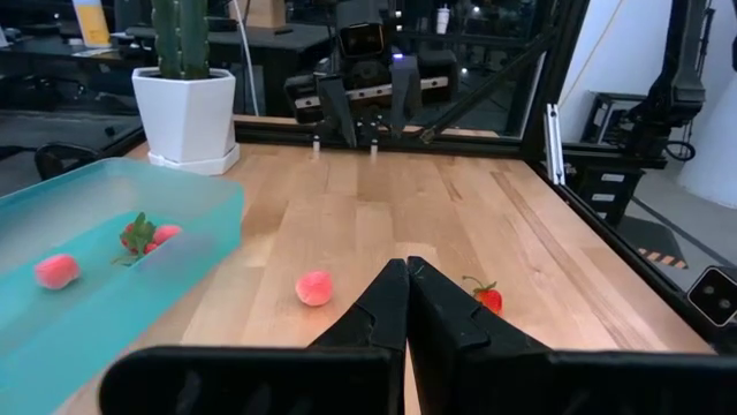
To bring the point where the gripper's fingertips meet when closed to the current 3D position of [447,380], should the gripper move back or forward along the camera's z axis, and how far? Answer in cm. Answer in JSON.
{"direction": "back", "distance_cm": 4.4}

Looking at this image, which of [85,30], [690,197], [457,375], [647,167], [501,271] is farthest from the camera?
[690,197]

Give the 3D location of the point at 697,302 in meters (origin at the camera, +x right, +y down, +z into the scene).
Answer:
(0.324, 0.091, 0.367)

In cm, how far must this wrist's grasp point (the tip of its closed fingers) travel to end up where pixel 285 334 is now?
24.1

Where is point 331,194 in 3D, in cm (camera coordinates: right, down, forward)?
(-6.0, -2.5, 55.2)

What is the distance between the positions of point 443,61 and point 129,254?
39.0 cm

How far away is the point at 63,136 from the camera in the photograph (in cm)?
292.4

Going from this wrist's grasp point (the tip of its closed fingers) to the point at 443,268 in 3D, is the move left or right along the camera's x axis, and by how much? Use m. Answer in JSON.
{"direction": "right", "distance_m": 0.070}

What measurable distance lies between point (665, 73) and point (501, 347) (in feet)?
2.847

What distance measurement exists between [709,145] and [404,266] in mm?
3794

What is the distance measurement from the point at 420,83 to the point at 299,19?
109.4 centimetres

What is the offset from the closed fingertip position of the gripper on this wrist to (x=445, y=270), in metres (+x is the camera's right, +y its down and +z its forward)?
(0.071, 0.046, 0.303)

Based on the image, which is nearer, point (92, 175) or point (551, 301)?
point (551, 301)

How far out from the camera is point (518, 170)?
69.8 cm

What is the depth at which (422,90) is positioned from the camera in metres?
0.411

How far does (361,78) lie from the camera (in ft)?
1.301

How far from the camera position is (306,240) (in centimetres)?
44.5

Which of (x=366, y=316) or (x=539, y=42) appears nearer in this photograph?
(x=366, y=316)

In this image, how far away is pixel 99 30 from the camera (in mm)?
1802

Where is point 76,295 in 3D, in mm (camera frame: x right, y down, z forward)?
(-270, 77, 337)

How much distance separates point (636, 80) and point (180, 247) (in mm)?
3799

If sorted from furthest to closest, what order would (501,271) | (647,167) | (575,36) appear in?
(647,167) > (575,36) > (501,271)

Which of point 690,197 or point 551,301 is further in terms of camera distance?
point 690,197

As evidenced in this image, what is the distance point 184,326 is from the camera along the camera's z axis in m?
0.317

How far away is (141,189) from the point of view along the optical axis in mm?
448

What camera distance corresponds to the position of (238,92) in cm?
100.7

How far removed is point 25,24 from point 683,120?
279.5 cm
